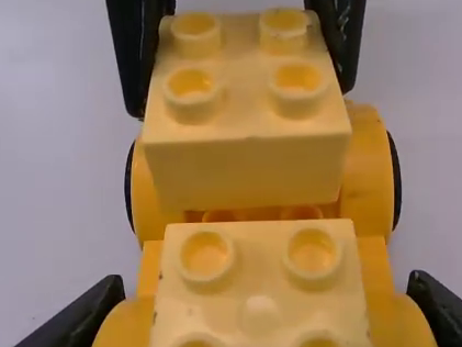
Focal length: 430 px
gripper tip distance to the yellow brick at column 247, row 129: 0.044m
